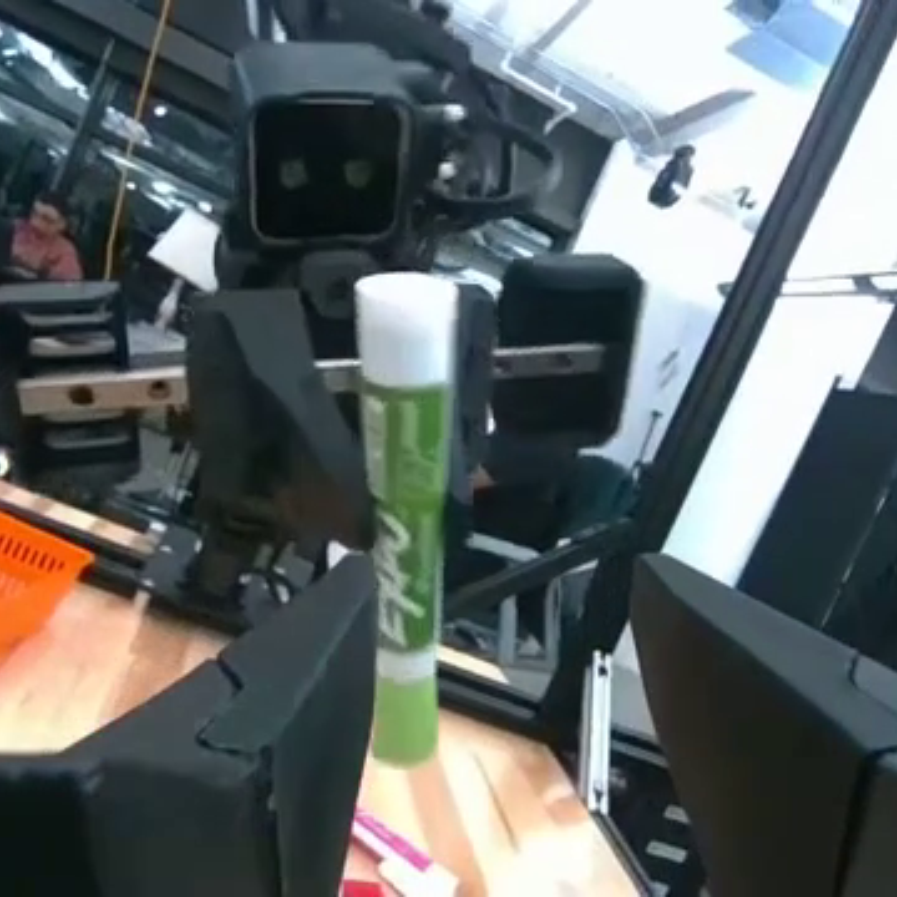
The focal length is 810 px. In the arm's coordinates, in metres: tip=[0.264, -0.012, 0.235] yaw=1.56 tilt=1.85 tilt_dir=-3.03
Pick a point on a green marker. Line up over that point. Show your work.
Green marker: at (402, 509)
Where the gripper would land: below the image
Offset right in the image ≈ -0.019 m
Offset up in the image ≈ 0.051 m
Image right, in the arm's axes = (cos(yaw), sin(yaw)) = (cos(1.56), sin(1.56)) = (0.011, 1.000)
Image up, in the arm's axes = (-sin(yaw), cos(yaw)) = (-1.000, 0.011)
Move = offset right × image right + offset up × image up = -0.019 × (0.011, 1.000) + 0.051 × (-1.000, 0.011) = (-0.051, -0.018) m
Target = tip + move = (0.264, -0.012) + (-0.051, -0.018) = (0.213, -0.030) m
Distance to move = √((-0.051)² + (-0.018)²) = 0.054 m
Already lined up (within 0.02 m)? 0.054 ≥ 0.02, so no
